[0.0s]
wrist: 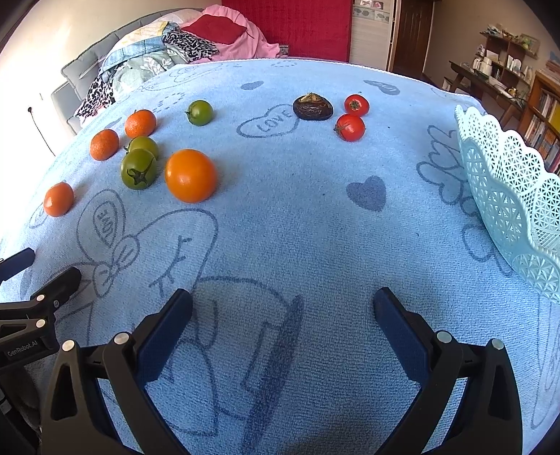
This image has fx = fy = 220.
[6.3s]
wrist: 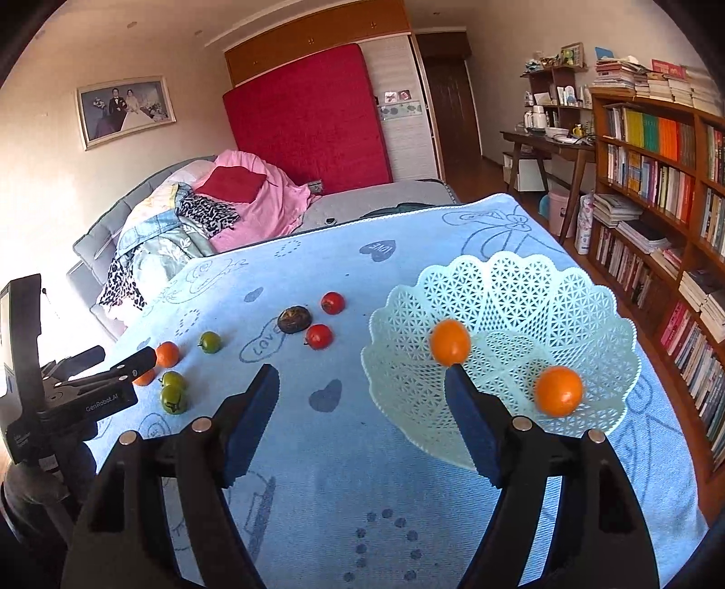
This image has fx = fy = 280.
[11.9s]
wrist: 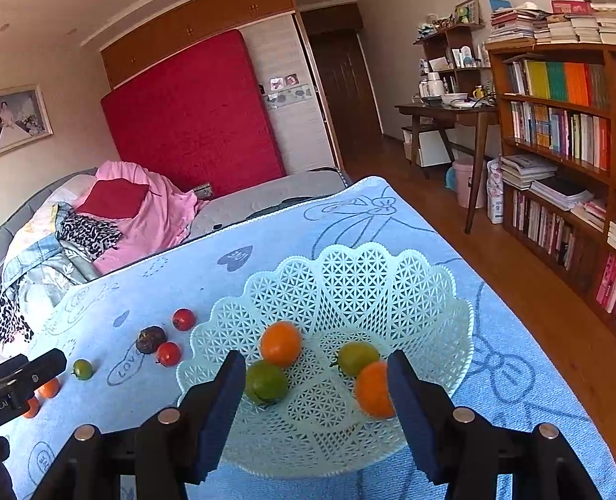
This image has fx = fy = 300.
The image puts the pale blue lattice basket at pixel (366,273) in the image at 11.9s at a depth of 0.276 m.
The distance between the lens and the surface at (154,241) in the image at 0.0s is 0.133 m.
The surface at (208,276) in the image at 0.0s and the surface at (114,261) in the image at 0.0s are 0.077 m apart.
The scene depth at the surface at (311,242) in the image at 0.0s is 0.130 m.
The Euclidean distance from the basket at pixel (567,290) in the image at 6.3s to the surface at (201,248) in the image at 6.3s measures 1.246 m.
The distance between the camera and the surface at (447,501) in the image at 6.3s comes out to 0.141 m.
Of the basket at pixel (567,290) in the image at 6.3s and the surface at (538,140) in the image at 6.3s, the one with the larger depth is the surface at (538,140) in the image at 6.3s.
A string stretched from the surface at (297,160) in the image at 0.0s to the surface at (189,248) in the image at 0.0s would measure 0.106 m.
